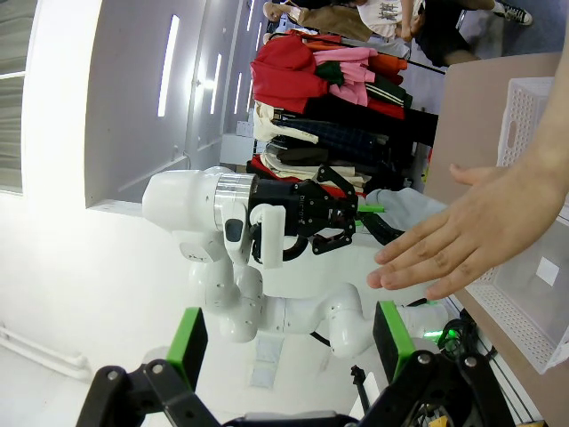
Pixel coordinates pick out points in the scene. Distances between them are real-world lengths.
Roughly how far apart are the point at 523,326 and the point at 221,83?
5318 millimetres

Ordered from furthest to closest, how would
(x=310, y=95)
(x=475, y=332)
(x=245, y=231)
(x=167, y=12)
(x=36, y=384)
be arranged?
(x=167, y=12), (x=36, y=384), (x=310, y=95), (x=475, y=332), (x=245, y=231)

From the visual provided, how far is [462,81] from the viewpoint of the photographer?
2.452 ft

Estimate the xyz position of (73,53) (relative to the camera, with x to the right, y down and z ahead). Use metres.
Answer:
(-1.345, -1.046, 1.532)

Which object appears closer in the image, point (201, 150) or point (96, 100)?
point (96, 100)

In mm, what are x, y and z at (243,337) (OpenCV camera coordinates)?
(-120, 333, 862)

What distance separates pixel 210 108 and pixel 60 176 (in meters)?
3.223

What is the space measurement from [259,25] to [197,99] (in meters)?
2.907

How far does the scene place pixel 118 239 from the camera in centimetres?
187.0

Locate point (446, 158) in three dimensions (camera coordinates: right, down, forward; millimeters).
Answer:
(461, -173, 835)

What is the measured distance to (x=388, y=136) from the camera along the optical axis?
1913 millimetres

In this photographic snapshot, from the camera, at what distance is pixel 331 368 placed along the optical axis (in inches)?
89.82

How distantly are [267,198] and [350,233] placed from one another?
0.128 m

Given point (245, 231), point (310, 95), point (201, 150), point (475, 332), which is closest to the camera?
point (245, 231)

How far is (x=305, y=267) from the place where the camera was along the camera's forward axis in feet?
6.570

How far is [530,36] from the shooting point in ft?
4.032

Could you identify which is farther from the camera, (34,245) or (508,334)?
(34,245)

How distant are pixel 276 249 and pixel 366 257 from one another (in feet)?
5.686

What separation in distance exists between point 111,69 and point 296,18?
1734mm

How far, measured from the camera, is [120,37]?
183.9 centimetres

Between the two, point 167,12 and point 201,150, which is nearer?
point 167,12

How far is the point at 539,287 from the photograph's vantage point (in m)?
0.438

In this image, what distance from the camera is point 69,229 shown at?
183.6 centimetres
